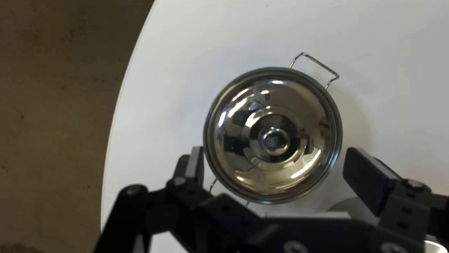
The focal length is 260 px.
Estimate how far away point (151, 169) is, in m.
0.235
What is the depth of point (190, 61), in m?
0.225
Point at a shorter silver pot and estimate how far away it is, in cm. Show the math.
Position in the image: (273, 132)
Endpoints: (256, 69), (300, 196)
Size in pixels = √((300 − 256)² + (196 − 69)²) = 134 px
Real size ≈ 9.7 cm
Depth = focal length × real size ÷ size in pixels = 260 × 9.7 ÷ 134 = 18.8 cm
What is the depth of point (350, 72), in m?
0.220
